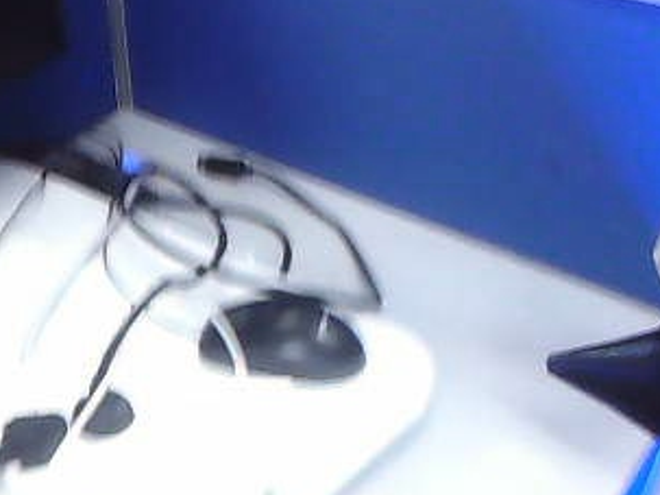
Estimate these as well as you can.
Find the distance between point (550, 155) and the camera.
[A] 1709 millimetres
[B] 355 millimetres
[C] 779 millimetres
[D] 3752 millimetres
C
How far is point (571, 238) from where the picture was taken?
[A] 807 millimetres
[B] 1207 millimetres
A
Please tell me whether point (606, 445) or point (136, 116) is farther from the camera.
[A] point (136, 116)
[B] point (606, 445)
A
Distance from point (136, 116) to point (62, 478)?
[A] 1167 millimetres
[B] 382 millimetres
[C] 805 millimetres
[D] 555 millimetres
D
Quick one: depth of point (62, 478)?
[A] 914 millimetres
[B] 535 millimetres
B
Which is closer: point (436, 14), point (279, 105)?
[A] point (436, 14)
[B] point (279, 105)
A
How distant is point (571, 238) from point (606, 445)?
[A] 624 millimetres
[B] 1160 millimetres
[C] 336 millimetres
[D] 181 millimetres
D
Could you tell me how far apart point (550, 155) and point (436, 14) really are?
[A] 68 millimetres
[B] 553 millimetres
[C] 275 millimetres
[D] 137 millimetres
D
